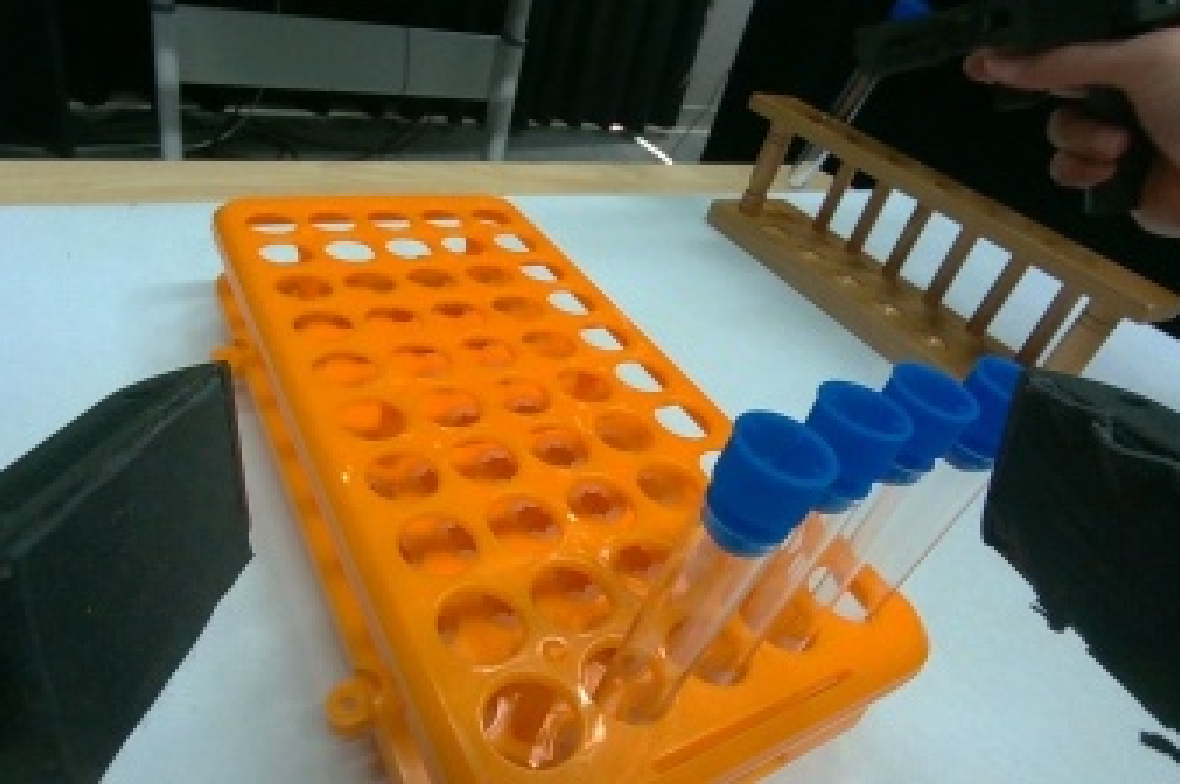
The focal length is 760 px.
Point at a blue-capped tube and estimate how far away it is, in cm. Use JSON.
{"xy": [775, 463], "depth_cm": 11.7}
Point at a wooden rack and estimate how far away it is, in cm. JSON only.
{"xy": [894, 313], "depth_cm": 41.5}
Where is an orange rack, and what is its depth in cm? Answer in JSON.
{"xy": [495, 432], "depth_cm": 20.7}
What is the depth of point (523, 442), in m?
0.21
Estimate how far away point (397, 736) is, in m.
0.16
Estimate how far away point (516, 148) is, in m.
2.37
